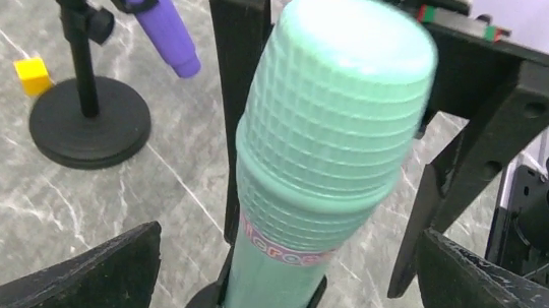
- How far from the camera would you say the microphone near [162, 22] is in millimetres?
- ~352 millimeters
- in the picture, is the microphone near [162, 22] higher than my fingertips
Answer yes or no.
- Yes
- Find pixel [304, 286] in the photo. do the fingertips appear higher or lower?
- Higher
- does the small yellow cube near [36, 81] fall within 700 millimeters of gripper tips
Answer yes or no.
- Yes
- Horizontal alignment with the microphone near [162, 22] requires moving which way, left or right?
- Left
